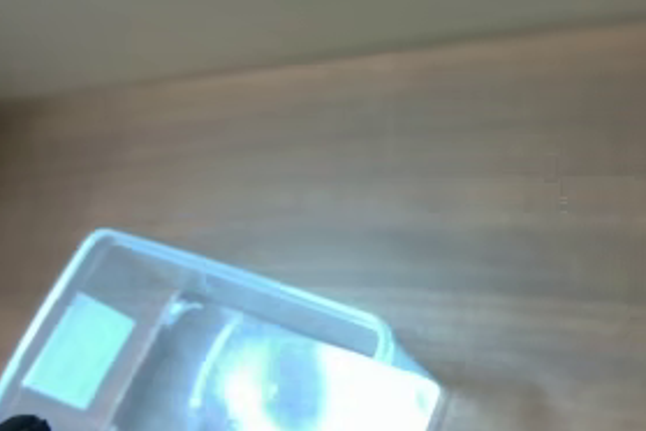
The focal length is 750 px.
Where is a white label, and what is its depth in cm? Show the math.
Pixel: (65, 374)
Opposite edges: (54, 397), (106, 304)
Size in the image = √((106 - 54)² + (397 - 304)²) = 107 px
Real size ≈ 8.1 cm
Distance from the camera = focal length · real size / size in the image = 750 · 8.1 / 107 = 56.8 cm
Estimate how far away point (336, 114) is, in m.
0.679
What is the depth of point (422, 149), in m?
0.611
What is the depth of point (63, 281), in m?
0.583
